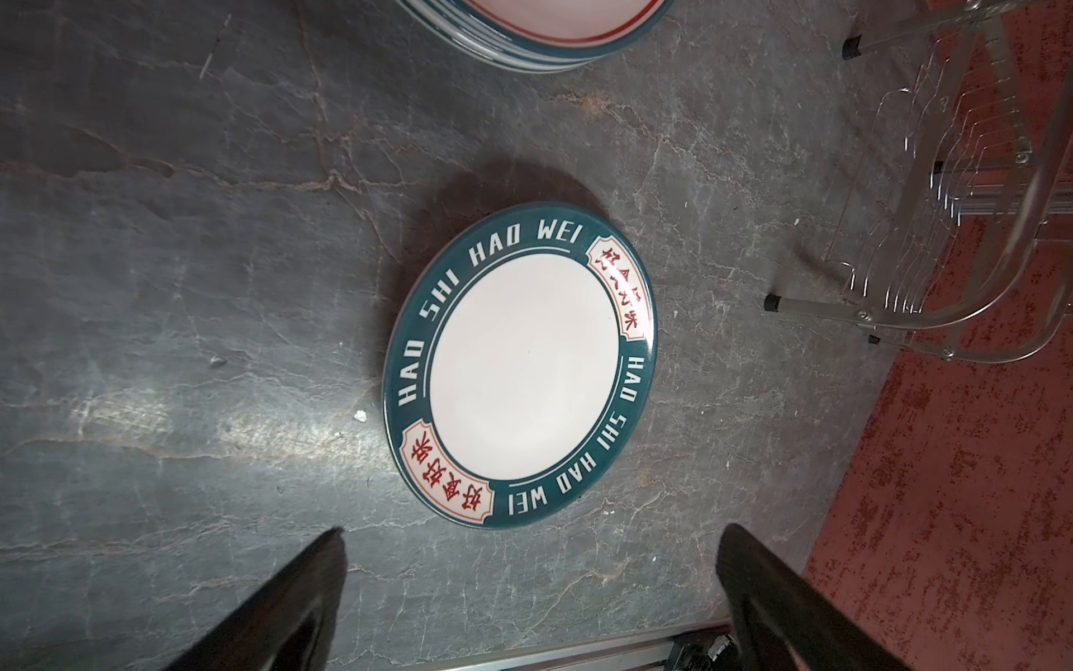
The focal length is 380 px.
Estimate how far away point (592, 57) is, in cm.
16.7
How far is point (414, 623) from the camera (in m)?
0.247
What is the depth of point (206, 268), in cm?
15.3
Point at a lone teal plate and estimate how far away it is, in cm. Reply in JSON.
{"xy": [522, 367], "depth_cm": 23.6}
